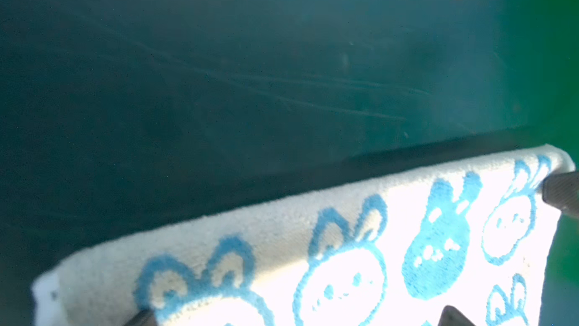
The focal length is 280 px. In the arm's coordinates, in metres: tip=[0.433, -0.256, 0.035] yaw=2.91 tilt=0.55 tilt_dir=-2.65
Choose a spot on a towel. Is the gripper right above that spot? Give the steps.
Towel: at (306, 288)
Where the gripper would land: (278, 277)
Error right in the image ≈ 0.011 m
Error up in the image ≈ -0.008 m
Image right, in the arm's axes = (cos(yaw), sin(yaw)) = (cos(2.91), sin(2.91)) = (-0.973, 0.230)
Image up, in the arm's axes = (-sin(yaw), cos(yaw)) = (-0.230, -0.973)
Move = error right * image right + error up * image up = 0.011 * (-0.973, 0.230) + (-0.008) * (-0.230, -0.973) = (-0.009, 0.010) m
New position = tip + move = (0.433, -0.256) + (-0.009, 0.010) = (0.424, -0.246) m
Distance to move = sqrt((-0.009)^2 + 0.010^2) = 0.013 m
Lined up (within 0.02 m)? 0.013 < 0.02, so yes
